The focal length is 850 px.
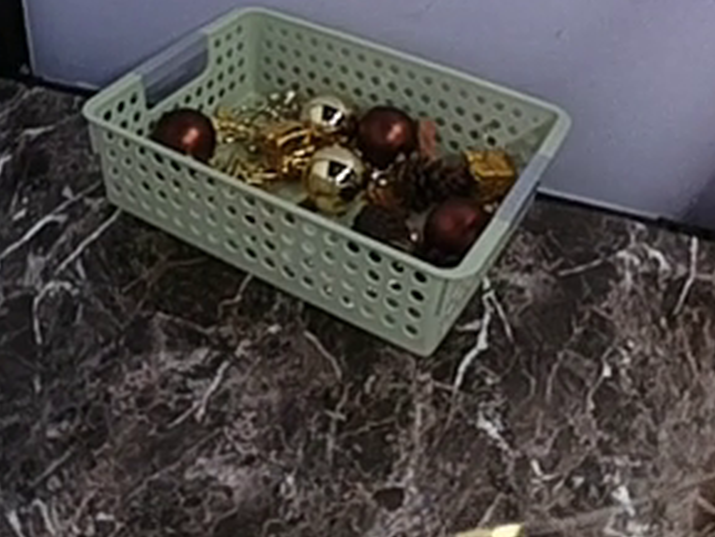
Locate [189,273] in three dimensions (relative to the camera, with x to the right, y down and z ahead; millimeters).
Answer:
(-114, 4, 571)

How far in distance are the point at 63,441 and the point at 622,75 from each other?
49.8 centimetres

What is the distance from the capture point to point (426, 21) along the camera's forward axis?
669 mm

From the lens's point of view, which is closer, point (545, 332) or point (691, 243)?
point (545, 332)

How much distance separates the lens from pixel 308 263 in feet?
1.745

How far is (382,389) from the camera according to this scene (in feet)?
1.691

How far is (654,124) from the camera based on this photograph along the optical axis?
67.5 centimetres

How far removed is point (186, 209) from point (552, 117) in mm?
271

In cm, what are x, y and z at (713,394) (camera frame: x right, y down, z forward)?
(23.5, 8.7, 52.7)

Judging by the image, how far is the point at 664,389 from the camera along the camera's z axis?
529 mm

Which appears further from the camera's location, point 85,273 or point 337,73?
point 337,73

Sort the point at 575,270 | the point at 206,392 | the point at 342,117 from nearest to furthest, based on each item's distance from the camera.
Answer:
the point at 206,392 → the point at 575,270 → the point at 342,117

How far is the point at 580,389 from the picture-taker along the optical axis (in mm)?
525

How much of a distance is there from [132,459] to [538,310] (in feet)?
0.925

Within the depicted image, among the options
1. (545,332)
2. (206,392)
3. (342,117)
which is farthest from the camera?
(342,117)

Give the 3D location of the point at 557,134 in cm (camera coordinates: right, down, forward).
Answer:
(14.2, -9.1, 58.3)

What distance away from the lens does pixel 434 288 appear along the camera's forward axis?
0.484m

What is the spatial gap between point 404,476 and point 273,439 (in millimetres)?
77

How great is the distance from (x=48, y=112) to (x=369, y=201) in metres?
0.297

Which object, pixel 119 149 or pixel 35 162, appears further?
pixel 35 162

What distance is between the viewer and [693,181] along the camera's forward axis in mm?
699

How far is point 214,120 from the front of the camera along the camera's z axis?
2.274 ft

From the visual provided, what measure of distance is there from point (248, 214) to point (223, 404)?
12.0 centimetres
